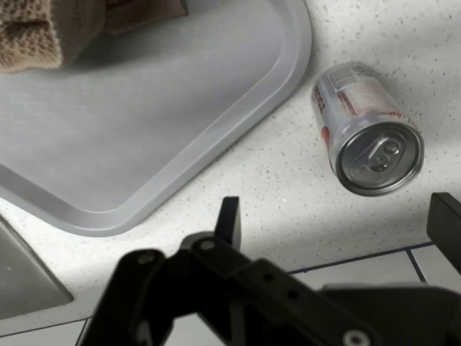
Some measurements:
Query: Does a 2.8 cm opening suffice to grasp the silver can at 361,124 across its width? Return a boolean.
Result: False
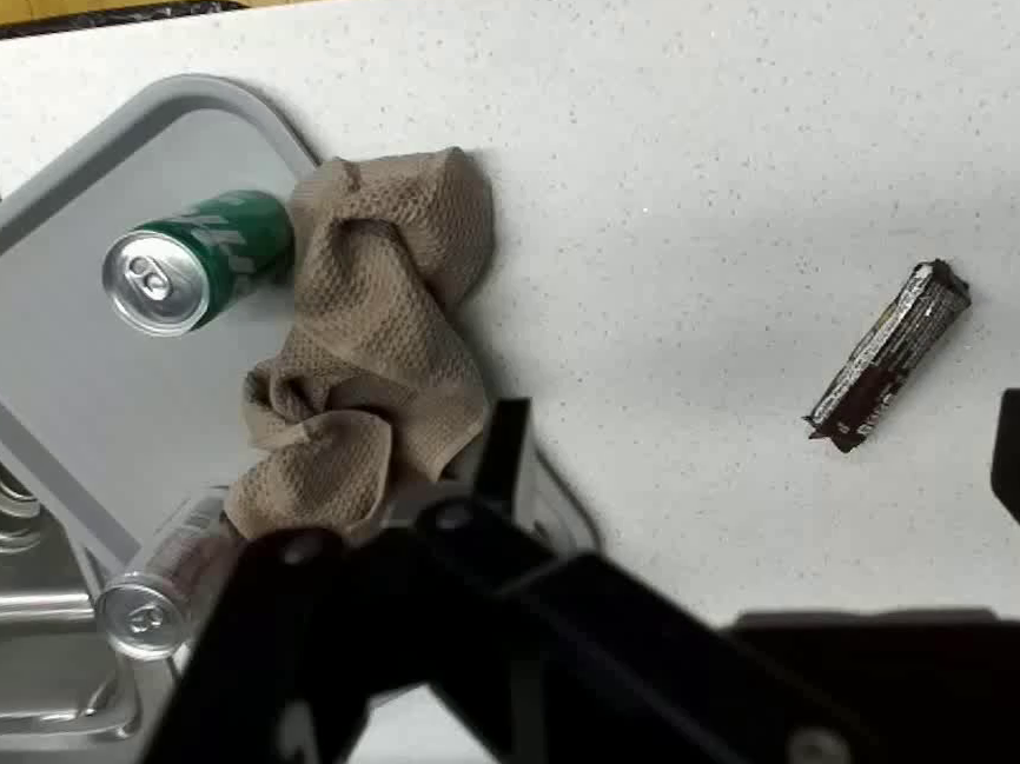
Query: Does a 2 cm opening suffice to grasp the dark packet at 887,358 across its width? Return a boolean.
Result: False
